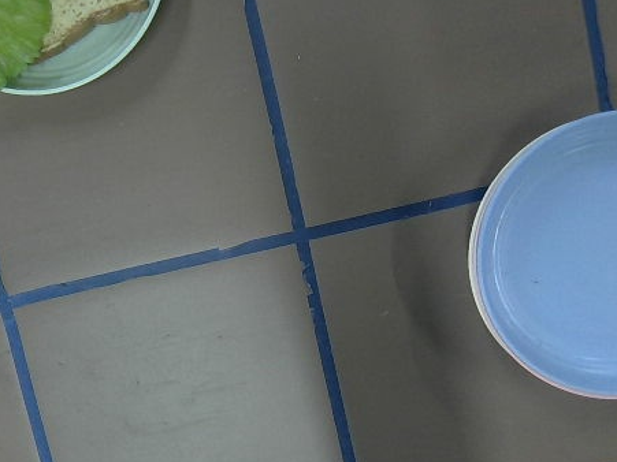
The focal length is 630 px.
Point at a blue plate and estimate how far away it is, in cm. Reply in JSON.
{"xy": [584, 274], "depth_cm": 48.2}
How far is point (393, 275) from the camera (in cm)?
49.5
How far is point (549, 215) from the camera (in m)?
0.478
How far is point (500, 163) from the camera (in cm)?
48.3
